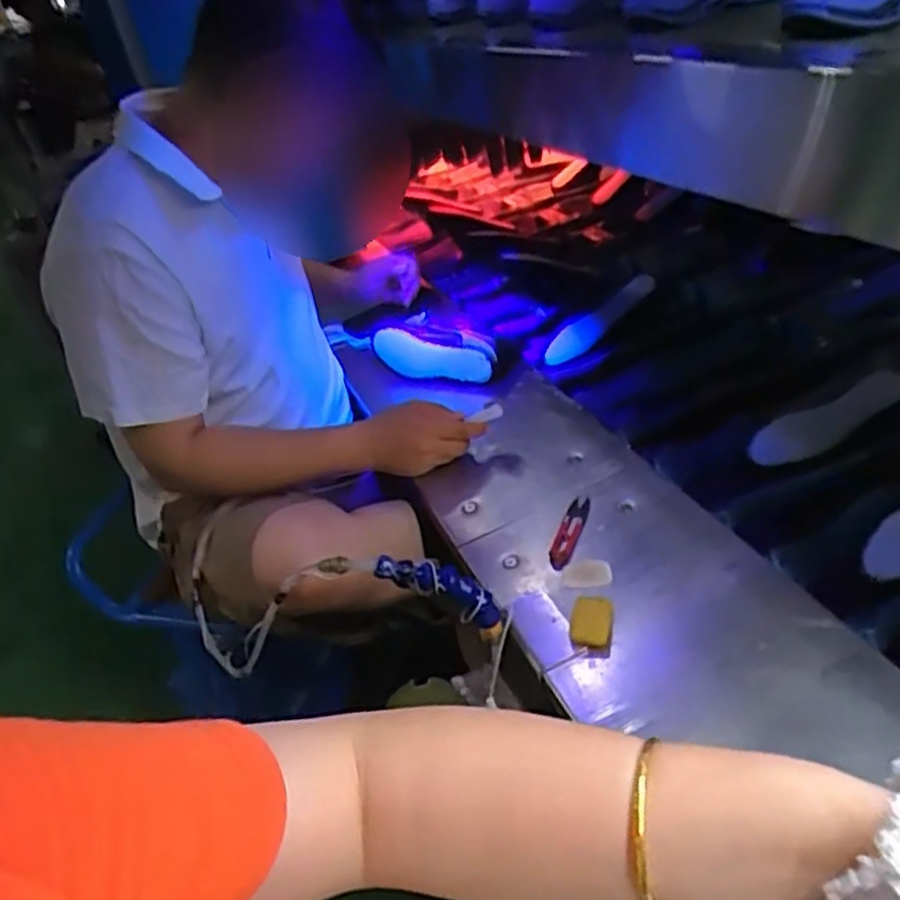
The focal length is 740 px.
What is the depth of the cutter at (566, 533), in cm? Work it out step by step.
Opposite edges: (583, 497), (553, 570)
Physical size across the line of sight ≈ 8.3 cm
Size in the image = √((583 − 553)² + (570 − 497)²) = 79 px
Depth = focal length × physical size / size in the image = 740 × 8.3 / 79 = 77.7 cm
